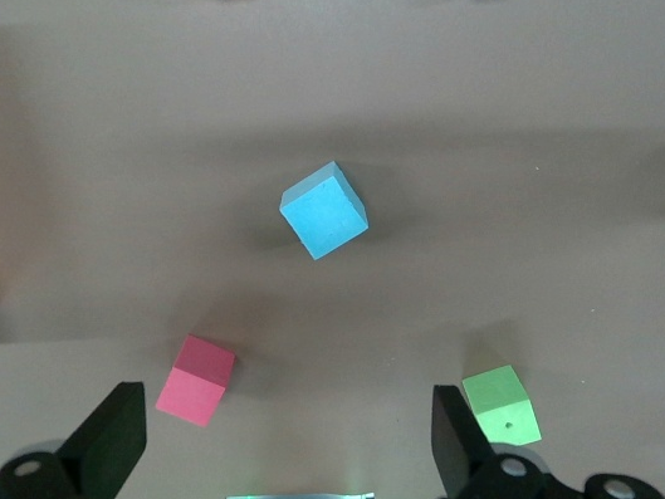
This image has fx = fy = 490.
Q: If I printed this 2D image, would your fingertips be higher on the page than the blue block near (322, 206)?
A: No
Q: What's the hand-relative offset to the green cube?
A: Right by 200 millimeters, down by 176 millimeters, forward by 338 millimeters
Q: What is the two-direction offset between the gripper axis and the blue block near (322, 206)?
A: Right by 10 millimeters, up by 42 millimeters
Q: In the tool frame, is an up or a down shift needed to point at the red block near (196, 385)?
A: Down
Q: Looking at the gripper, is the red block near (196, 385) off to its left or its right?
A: Left
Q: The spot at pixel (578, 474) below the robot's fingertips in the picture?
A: Yes
